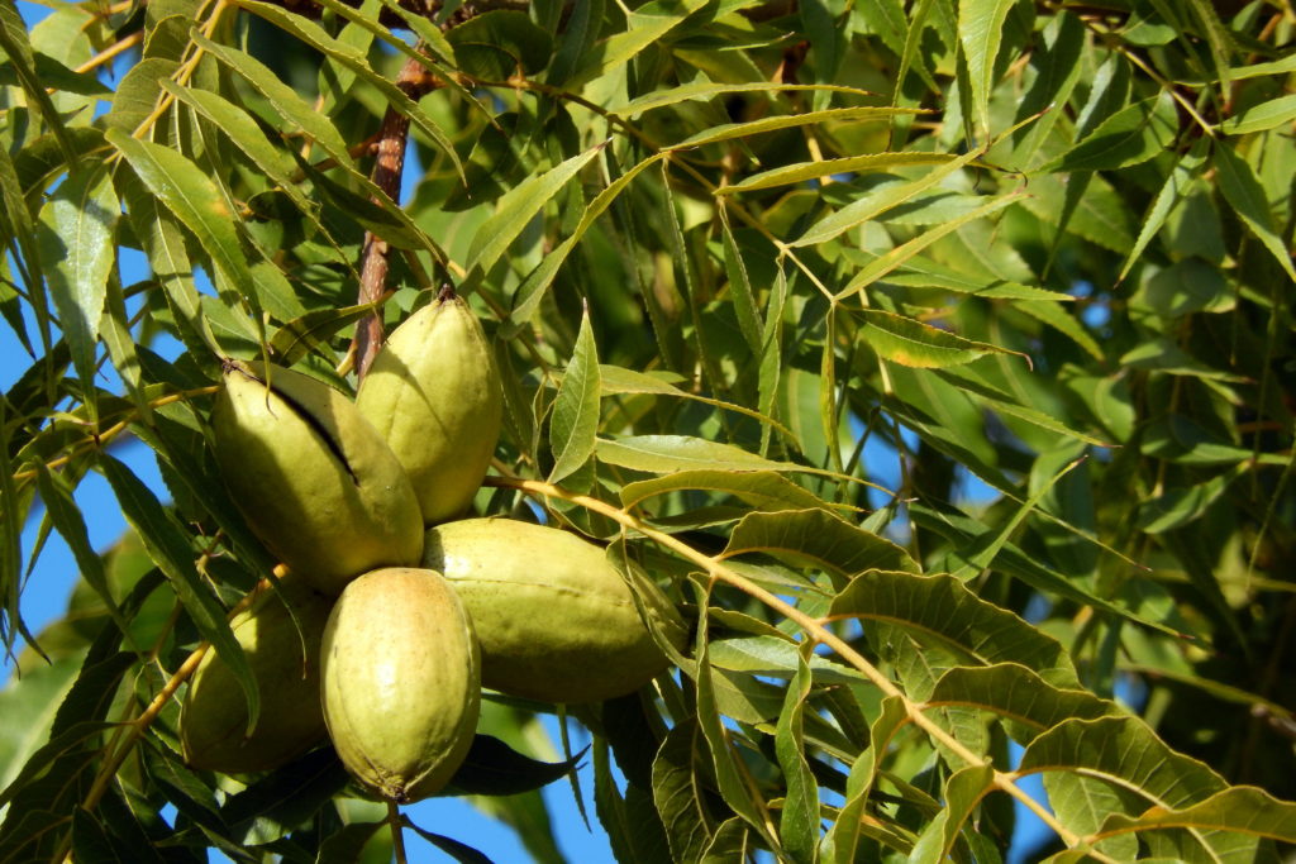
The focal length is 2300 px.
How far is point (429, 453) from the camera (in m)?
0.429
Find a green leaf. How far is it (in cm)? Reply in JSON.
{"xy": [179, 571], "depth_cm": 40.7}
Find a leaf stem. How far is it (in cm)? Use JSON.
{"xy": [114, 432], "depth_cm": 44.6}
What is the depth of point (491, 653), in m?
0.418
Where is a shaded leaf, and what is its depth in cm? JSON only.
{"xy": [956, 623], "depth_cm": 40.4}
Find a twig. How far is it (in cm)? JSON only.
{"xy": [391, 187], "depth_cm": 52.2}
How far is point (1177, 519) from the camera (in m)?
0.605
